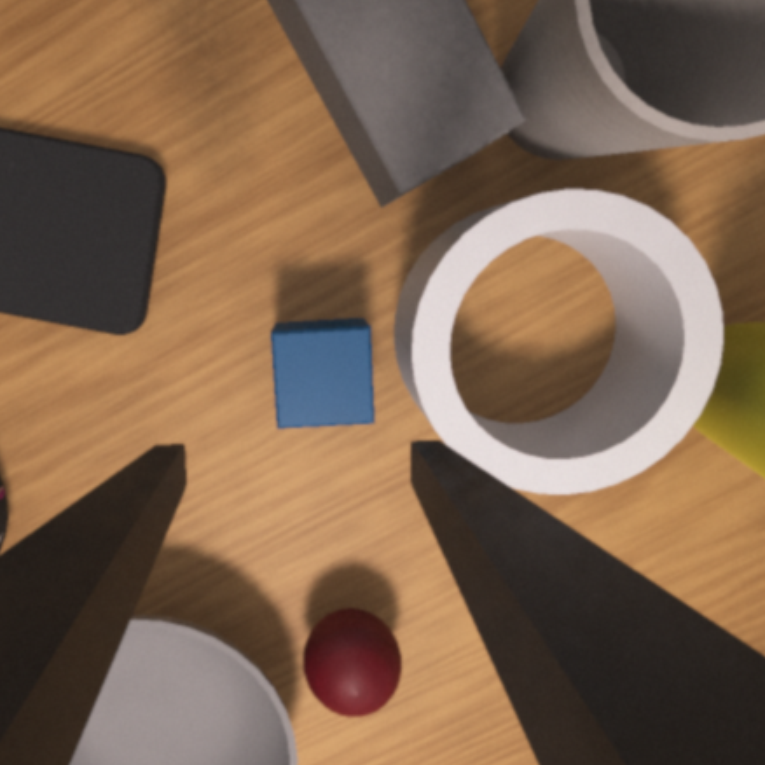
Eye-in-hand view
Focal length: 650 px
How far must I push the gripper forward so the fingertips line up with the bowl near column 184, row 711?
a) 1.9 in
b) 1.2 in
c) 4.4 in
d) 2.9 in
c
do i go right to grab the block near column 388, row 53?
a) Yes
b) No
a
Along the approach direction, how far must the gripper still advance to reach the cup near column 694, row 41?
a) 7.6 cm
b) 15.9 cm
a
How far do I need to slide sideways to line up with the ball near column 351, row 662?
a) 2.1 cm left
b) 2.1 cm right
b
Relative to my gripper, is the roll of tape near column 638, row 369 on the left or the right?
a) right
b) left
a
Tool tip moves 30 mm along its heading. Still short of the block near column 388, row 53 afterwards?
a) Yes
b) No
a
